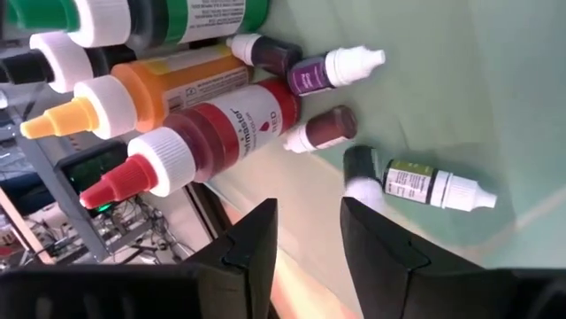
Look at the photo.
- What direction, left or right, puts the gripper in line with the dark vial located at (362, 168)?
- Right.
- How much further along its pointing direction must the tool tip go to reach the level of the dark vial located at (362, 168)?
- 0.043 m more.
